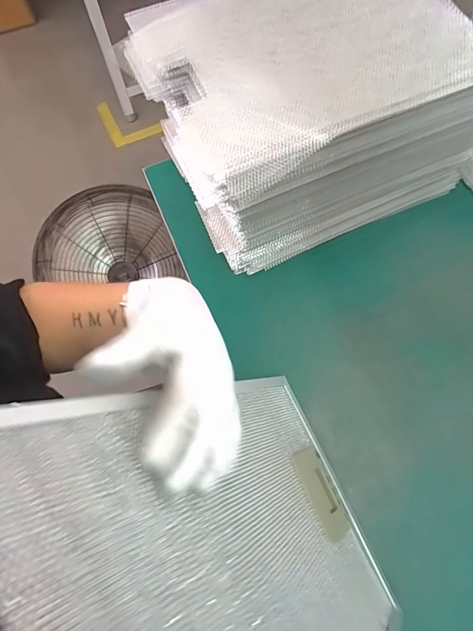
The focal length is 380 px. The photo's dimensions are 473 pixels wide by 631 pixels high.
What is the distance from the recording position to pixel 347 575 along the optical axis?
336 millimetres

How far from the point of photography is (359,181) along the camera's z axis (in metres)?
0.46

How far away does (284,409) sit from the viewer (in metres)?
0.42

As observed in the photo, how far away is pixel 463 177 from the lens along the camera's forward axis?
550mm

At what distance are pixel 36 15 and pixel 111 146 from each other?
795 millimetres

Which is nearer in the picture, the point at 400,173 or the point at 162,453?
the point at 162,453

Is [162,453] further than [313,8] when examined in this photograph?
No

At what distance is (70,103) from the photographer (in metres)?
1.69

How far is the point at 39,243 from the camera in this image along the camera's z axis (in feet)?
3.23

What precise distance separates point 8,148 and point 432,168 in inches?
74.57

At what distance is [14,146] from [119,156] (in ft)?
1.57

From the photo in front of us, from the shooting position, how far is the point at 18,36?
1.80 metres

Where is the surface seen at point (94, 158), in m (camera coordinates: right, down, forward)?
(-0.654, -0.718, 1.772)

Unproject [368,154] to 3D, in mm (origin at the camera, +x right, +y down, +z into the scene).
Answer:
(143, -174, 421)

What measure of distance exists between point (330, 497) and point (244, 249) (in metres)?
0.30

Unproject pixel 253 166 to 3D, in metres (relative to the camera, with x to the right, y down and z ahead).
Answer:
(0.016, -0.141, 0.367)

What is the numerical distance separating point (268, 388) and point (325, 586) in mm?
181

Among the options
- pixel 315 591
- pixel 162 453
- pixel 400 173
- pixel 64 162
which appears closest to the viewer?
pixel 162 453

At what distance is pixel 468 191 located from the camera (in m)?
0.54

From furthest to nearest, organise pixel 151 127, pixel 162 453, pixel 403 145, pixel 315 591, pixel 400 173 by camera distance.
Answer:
1. pixel 151 127
2. pixel 400 173
3. pixel 403 145
4. pixel 315 591
5. pixel 162 453

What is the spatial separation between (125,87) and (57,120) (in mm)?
443

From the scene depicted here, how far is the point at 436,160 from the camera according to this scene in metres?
0.49

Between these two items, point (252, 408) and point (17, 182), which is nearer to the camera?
point (252, 408)
